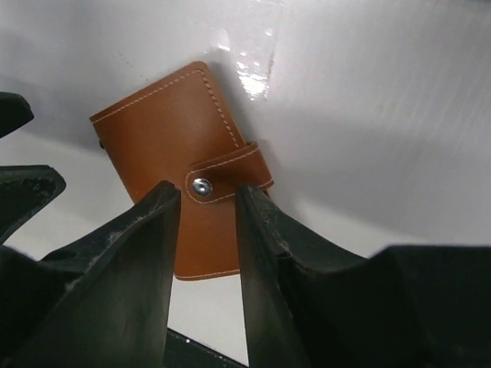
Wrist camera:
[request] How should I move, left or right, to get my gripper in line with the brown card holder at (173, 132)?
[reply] left
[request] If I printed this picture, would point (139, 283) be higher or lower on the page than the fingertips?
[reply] lower
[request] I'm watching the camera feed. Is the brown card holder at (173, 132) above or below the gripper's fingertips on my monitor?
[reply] above
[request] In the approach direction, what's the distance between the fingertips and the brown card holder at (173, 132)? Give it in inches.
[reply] roughly 1.2 in
